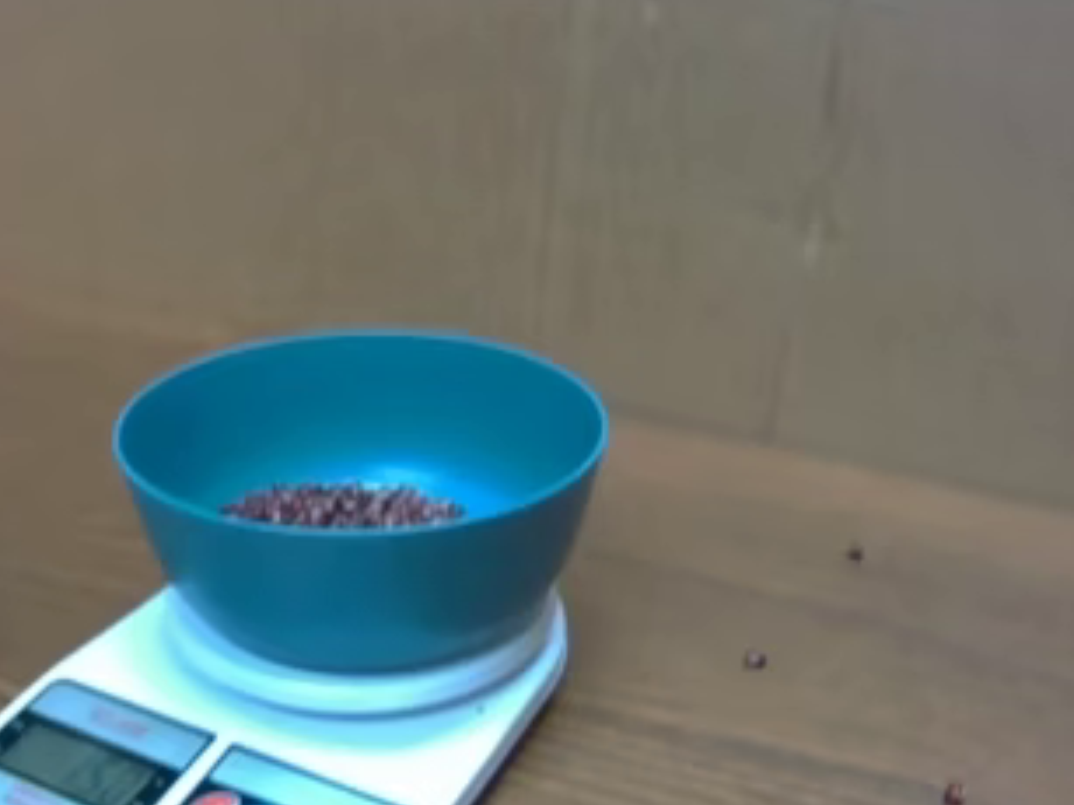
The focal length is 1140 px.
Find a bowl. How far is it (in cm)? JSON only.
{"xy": [442, 414], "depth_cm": 46.8}
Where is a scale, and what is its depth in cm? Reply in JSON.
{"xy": [232, 796], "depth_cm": 34.7}
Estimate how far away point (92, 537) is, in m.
0.528
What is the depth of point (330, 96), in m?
0.695
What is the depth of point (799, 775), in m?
0.392
